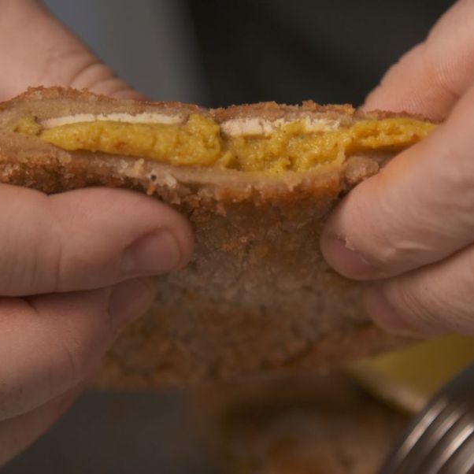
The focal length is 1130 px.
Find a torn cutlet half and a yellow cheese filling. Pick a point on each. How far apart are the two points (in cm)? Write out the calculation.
Torn cutlet half: at (231, 216), depth ≈ 20.2 cm
Yellow cheese filling: at (231, 147), depth ≈ 20.5 cm
Offset in the image plane ≈ 1.2 cm
Depth offset = 20.5 - 20.2 = 0.3 cm
Straight-line distance = √(offset in the image plane² + depth offset²) = √(1.2² + 0.3²) = 1.2 cm
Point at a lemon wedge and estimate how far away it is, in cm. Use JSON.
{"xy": [449, 361], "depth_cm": 28.8}
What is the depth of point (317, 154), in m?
0.203
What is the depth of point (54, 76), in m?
0.239
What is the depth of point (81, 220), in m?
0.192
